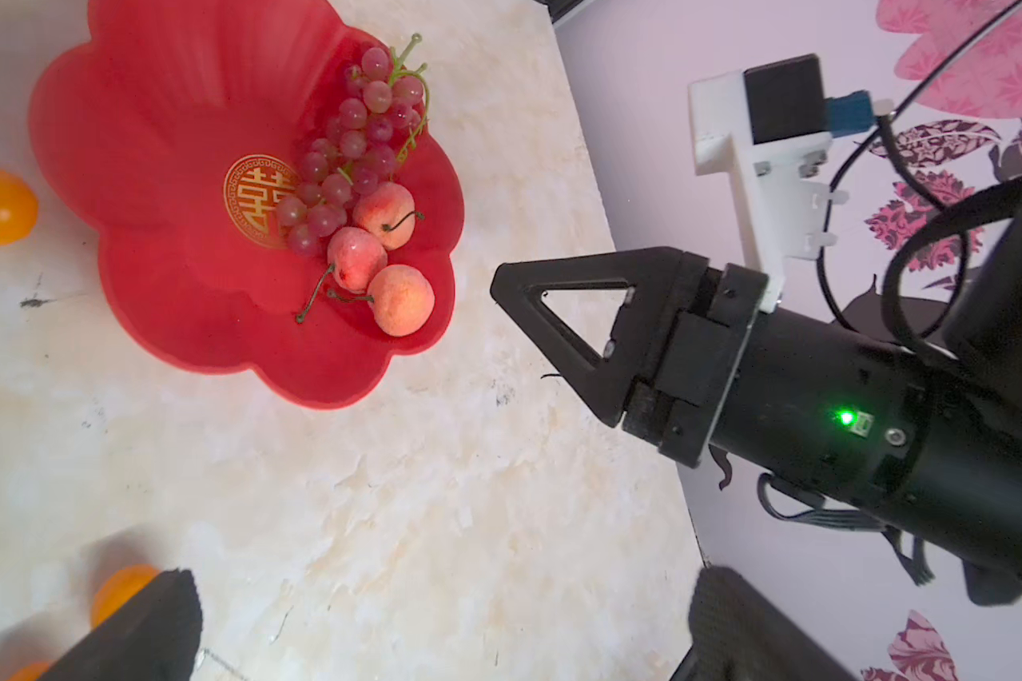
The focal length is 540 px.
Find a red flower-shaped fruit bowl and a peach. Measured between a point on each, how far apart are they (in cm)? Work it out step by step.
Red flower-shaped fruit bowl: pixel (179, 112), depth ~ 31.7 cm
Peach: pixel (397, 288), depth ~ 32.5 cm
Offset across the image ~ 16.2 cm
Depth offset = 32.5 - 31.7 = 0.8 cm
Total distance = sqrt(offset across the image**2 + depth offset**2) = sqrt(16.2**2 + 0.8**2) = 16.2 cm
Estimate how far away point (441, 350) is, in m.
0.42
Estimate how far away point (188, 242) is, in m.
0.30
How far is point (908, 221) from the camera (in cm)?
51.1
